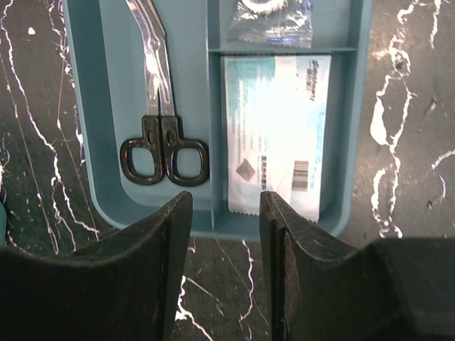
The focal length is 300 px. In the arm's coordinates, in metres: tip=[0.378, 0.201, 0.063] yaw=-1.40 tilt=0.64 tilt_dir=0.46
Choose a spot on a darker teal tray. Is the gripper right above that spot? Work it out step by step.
Darker teal tray: at (194, 9)
Going straight down, the gripper lands at: (241, 171)
Error right in the image ≈ -0.027 m
Error up in the image ≈ 0.096 m
Image right, in the arm's axes = (cos(yaw), sin(yaw)) = (cos(-1.40), sin(-1.40)) = (0.170, -0.985)
Image up, in the arm's axes = (-sin(yaw), cos(yaw)) = (0.985, 0.170)
Move = error right · image right + error up · image up = -0.027 · (0.170, -0.985) + 0.096 · (0.985, 0.170) = (0.090, 0.043) m
Target = tip + move = (0.378, 0.201) + (0.090, 0.043) = (0.468, 0.244) m
Length of the move = √(0.090² + 0.043²) = 0.100 m
Lined up (within 0.02 m)? 0.100 ≥ 0.02, so no
